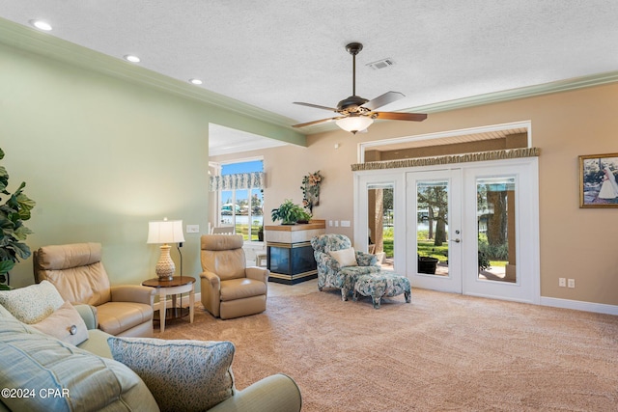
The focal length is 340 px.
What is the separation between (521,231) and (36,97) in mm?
6197

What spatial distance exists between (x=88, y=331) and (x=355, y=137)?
5.26m

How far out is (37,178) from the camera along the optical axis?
3.50 meters

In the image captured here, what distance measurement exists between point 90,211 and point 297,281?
11.7 feet

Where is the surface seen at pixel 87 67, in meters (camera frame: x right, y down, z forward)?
(-2.51, -1.57, 3.87)

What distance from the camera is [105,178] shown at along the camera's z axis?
4.05m

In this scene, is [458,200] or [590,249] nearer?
[590,249]

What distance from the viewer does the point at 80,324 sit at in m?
2.28

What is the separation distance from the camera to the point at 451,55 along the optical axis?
3.72m

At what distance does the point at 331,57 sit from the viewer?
375 cm

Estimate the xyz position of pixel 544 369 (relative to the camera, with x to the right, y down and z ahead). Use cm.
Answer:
(196, 136, 286)

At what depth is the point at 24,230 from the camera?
293cm

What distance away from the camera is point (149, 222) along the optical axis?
4258 millimetres

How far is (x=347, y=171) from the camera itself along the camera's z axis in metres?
6.67

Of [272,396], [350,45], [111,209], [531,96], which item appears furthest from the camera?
[531,96]

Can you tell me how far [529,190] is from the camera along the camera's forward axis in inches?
191

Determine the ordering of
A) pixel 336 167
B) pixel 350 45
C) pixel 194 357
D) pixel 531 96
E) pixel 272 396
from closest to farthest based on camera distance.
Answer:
pixel 194 357, pixel 272 396, pixel 350 45, pixel 531 96, pixel 336 167

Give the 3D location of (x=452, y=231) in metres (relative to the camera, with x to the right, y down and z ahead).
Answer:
(2.31, 0.40, 5.51)

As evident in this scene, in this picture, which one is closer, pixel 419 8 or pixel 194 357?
pixel 194 357

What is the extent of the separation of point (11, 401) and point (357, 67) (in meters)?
3.99

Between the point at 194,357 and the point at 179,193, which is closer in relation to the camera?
the point at 194,357

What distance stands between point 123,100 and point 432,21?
3606 millimetres

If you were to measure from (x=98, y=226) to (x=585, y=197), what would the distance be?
6.06 metres
